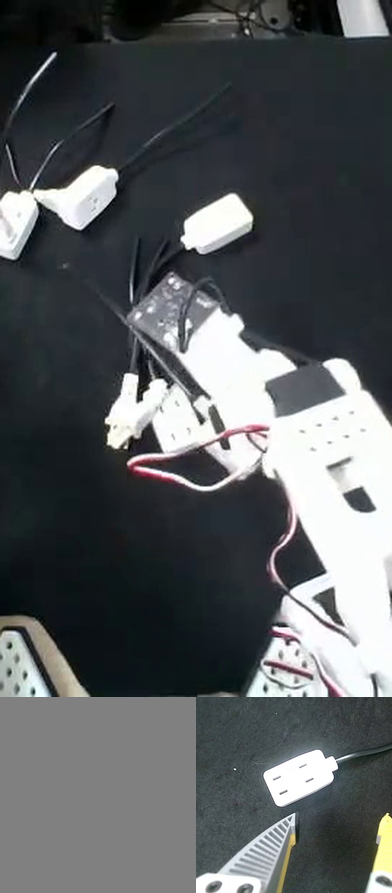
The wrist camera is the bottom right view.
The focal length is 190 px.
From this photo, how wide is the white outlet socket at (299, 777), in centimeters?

About 3 cm across.

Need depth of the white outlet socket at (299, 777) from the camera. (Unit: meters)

Looks like 0.14 m.

